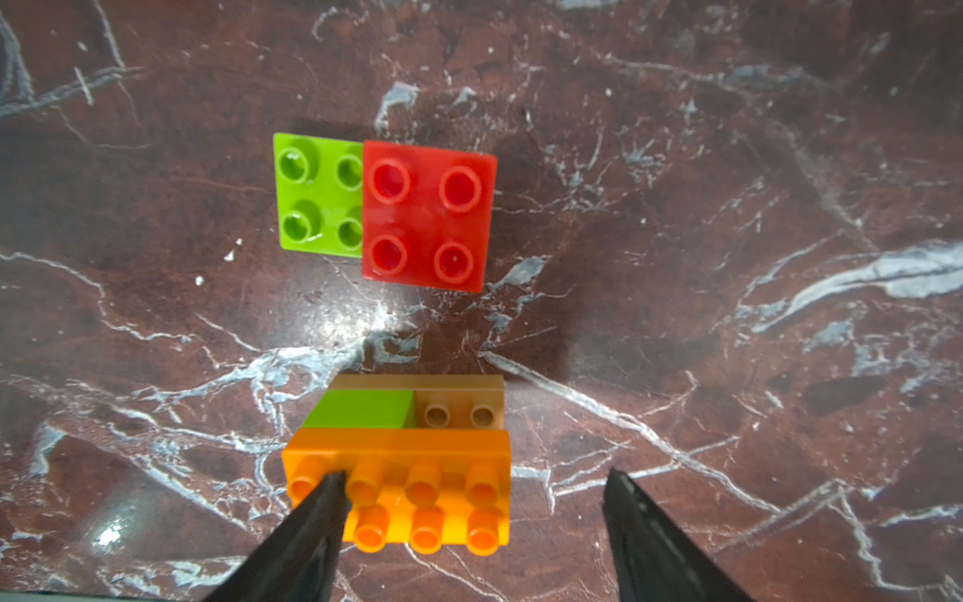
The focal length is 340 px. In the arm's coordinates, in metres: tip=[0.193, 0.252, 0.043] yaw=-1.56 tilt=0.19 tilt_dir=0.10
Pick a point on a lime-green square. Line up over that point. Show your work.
Lime-green square: pixel (317, 196)
Spot straight below the gripper: (475, 488)
Offset right in the image ≈ -0.047 m
Offset up in the image ≈ 0.074 m
Image right, in the arm's axes = (cos(yaw), sin(yaw)) = (cos(-1.56), sin(-1.56)) = (0.011, -1.000)
Image up, in the arm's axes = (-sin(yaw), cos(yaw)) = (1.000, 0.011)
Move = offset right × image right + offset up × image up = -0.047 × (0.011, -1.000) + 0.074 × (1.000, 0.011) = (0.073, 0.048) m
New position = tip + move = (0.193, 0.252) + (0.073, 0.048) = (0.266, 0.300) m
Length of the move = √(0.073² + 0.048²) = 0.087 m
Already lined up (within 0.02 m)? 0.087 ≥ 0.02, so no
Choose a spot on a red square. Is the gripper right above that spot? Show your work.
Red square: pixel (427, 216)
Spot straight below the gripper: (475, 488)
Offset right in the image ≈ -0.012 m
Offset up in the image ≈ 0.069 m
Image right, in the arm's axes = (cos(yaw), sin(yaw)) = (cos(-1.56), sin(-1.56)) = (0.011, -1.000)
Image up, in the arm's axes = (-sin(yaw), cos(yaw)) = (1.000, 0.011)
Move = offset right × image right + offset up × image up = -0.012 × (0.011, -1.000) + 0.069 × (1.000, 0.011) = (0.069, 0.013) m
New position = tip + move = (0.193, 0.252) + (0.069, 0.013) = (0.262, 0.265) m
Length of the move = √(0.069² + 0.013²) = 0.070 m
Lined up (within 0.02 m)? 0.070 ≥ 0.02, so no
